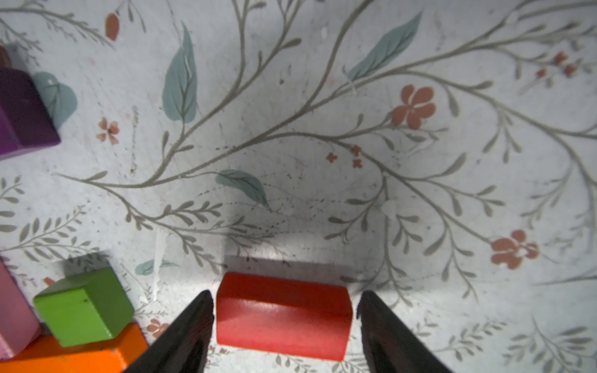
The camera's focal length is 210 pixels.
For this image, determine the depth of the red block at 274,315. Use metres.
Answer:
0.090 metres
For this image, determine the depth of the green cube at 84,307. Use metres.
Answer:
0.099 metres
